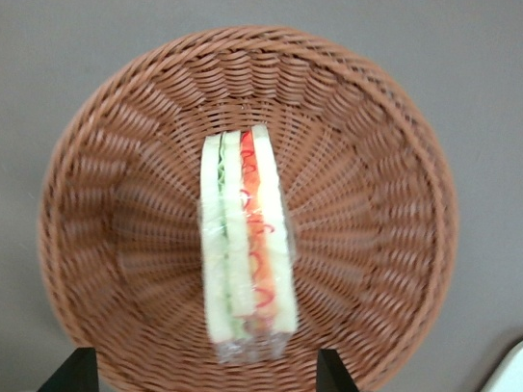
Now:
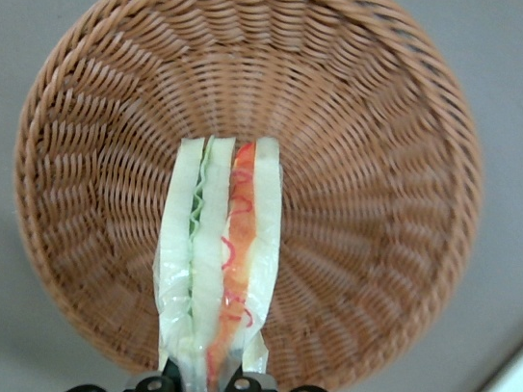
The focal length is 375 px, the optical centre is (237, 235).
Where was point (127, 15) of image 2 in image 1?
[161, 70]
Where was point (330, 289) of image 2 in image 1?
[328, 313]
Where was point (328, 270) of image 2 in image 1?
[326, 294]
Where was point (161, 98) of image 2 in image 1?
[178, 141]
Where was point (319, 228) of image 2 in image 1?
[318, 256]
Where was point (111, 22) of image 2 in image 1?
[148, 74]
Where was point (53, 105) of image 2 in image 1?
[85, 143]
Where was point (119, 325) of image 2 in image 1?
[128, 352]
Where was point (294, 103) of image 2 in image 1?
[295, 147]
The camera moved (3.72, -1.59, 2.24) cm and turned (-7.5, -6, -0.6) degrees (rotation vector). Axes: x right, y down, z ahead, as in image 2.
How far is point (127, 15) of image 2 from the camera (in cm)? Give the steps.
Same point in image 1: (161, 70)
Lens distortion: small
Without the rotation = (161, 70) rotated by (7.5, 6, 0.6) degrees = (199, 10)
Shift in x = 199 - 127 = 72 px
Pixels from centre = 199 - 237 = -38 px
Depth = (focal length * move right - pixels from centre * move ahead) / shift = (375 * 3.72 - (-38) * 2.24) / 72 = (1395 - (-85.12)) / 72 = 1480.12 / 72 = 20.6 cm
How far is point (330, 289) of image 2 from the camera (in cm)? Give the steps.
Same point in image 1: (328, 313)
Lens distortion: small
Without the rotation = (328, 313) rotated by (7.5, 6, 0.6) degrees = (368, 266)
Shift in x = 368 - 330 = 38 px
Pixels from centre = 368 - 237 = 131 px
Depth = (focal length * move right - pixels from centre * move ahead) / shift = (375 * 3.72 - 131 * 2.24) / 38 = (1395 - 293.44) / 38 = 1101.56 / 38 = 29.0 cm
